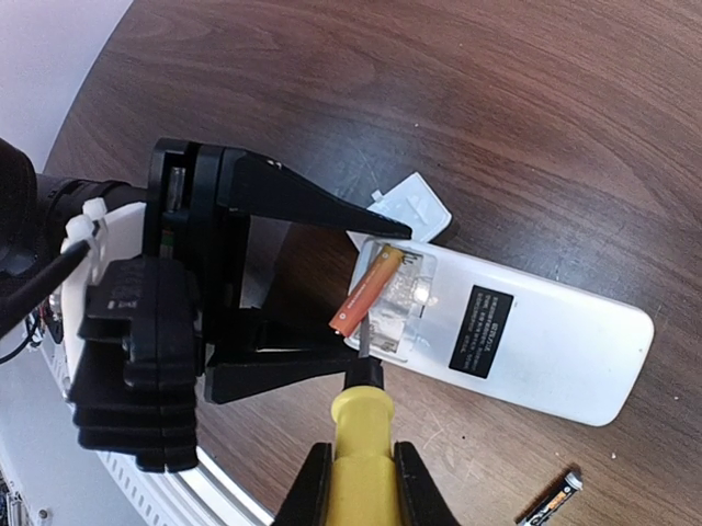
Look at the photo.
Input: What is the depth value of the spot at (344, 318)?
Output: 5.8 in
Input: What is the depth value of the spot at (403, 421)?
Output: 7.0 in
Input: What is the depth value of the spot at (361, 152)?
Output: 8.0 in
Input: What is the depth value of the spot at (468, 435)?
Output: 6.5 in
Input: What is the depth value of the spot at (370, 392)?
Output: 4.0 in
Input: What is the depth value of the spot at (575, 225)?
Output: 6.2 in
